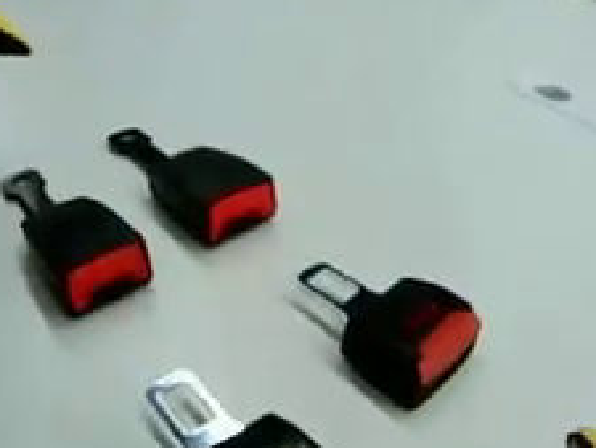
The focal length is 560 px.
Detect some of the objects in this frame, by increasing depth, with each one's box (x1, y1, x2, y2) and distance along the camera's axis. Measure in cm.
black red seatbelt buckle: [299, 262, 482, 408]; 21.4 cm
black red seatbelt buckle: [0, 170, 154, 318]; 26.0 cm
black red seatbelt buckle: [109, 127, 278, 247]; 30.3 cm

